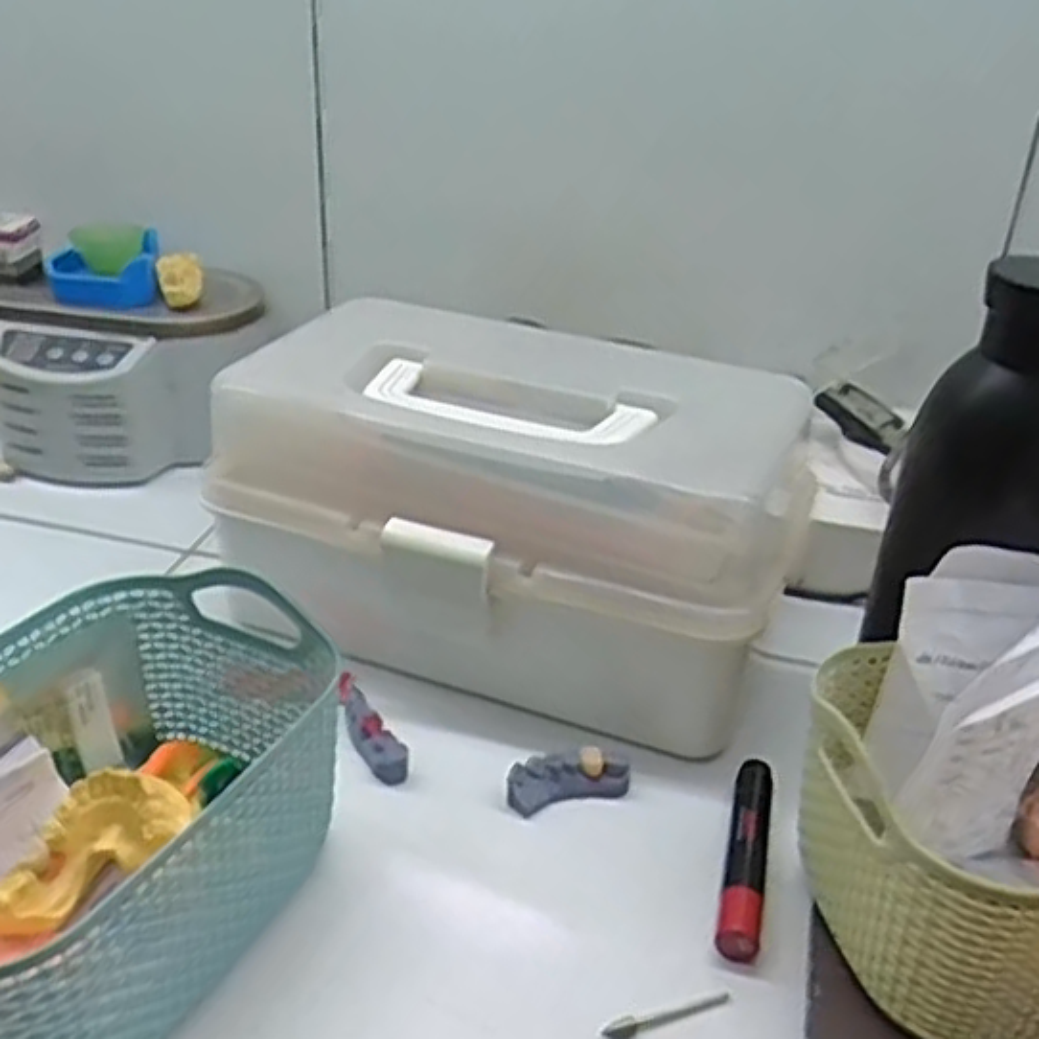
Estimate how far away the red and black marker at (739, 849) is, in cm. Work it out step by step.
Edges: (756, 759), (734, 964)
Actual size parallel to the image plane ≈ 7.7 cm
Apparent size = √((756 - 734)² + (964 - 759)²) = 206 px
Focal length ≈ 1080 px
Distance = focal length · actual size / apparent size = 1080 · 7.7 / 206 = 40.4 cm
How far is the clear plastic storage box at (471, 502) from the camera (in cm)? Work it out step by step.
Edges: (207, 460), (787, 578)
Actual size parallel to the image plane ≈ 27.9 cm
Apparent size = √((787 - 207)² + (578 - 460)²) = 592 px
Distance = focal length · actual size / apparent size = 1080 · 27.9 / 592 = 50.9 cm
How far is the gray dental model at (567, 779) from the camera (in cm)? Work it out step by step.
Edges: (505, 793), (629, 766)
Actual size parallel to the image plane ≈ 5.1 cm
Apparent size = √((629 - 505)² + (793 - 766)²) = 127 px
Distance = focal length · actual size / apparent size = 1080 · 5.1 / 127 = 43.4 cm
